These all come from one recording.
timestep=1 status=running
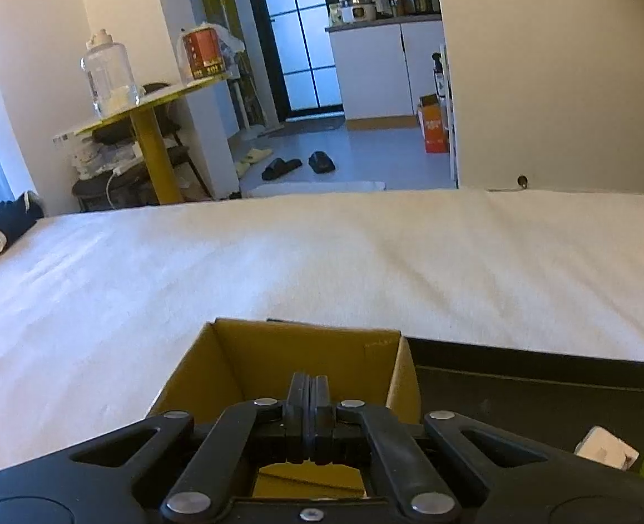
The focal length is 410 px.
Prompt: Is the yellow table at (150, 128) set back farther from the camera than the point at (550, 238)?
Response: Yes.

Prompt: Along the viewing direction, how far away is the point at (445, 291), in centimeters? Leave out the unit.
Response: 44.6

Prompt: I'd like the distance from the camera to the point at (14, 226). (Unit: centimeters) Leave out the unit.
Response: 95.1

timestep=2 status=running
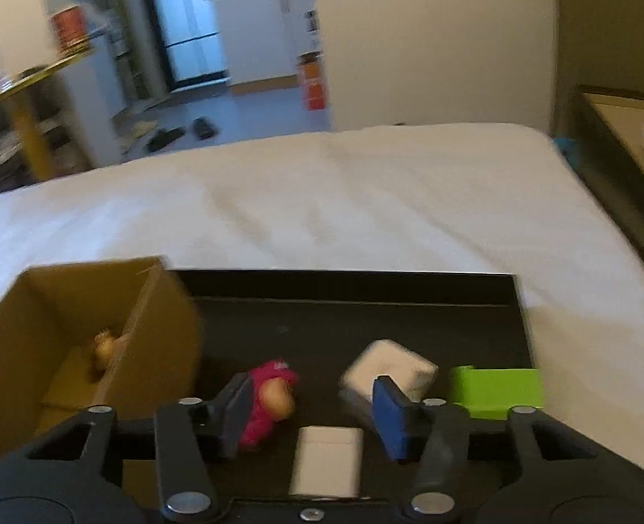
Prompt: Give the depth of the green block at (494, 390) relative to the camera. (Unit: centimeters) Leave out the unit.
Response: 21.1

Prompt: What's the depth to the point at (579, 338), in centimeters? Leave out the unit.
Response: 27.6

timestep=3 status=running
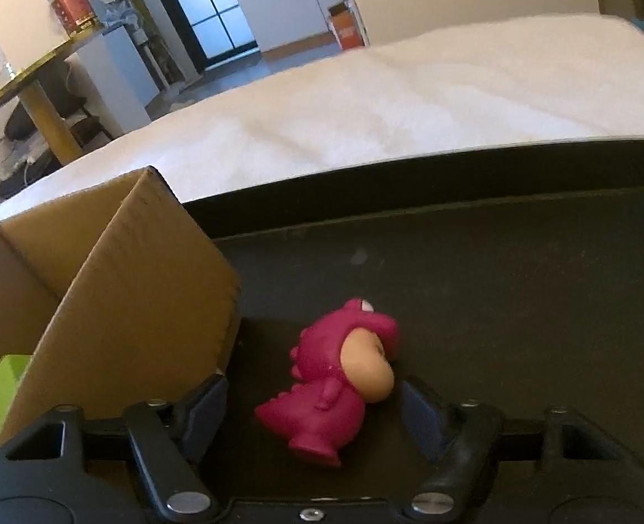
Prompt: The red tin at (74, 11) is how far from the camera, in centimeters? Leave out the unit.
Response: 76.3

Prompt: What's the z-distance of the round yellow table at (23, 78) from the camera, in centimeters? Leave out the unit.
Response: 63.7

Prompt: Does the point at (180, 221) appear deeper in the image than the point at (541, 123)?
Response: No.

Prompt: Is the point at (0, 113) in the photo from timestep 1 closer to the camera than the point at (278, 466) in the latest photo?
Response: No.

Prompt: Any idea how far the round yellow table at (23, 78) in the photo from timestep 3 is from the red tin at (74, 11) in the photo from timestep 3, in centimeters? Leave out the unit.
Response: 27.7

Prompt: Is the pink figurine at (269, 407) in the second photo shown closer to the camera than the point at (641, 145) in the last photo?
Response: No.

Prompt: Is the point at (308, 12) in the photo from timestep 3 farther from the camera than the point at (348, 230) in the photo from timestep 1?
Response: Yes.

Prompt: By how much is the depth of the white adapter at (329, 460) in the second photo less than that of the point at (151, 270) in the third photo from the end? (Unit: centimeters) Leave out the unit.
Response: 40.3

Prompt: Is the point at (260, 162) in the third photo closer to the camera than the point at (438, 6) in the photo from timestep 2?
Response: Yes.

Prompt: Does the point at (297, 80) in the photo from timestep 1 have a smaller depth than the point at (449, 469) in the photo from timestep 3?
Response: No.

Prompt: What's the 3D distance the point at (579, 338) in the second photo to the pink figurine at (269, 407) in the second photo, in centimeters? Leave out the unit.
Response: 23.8

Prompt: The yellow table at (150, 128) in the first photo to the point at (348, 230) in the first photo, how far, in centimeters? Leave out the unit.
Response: 74.7

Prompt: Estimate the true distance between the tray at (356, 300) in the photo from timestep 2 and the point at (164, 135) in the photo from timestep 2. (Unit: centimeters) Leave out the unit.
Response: 198.3

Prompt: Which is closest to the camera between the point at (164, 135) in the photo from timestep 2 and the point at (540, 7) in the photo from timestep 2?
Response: point at (540, 7) in the photo from timestep 2

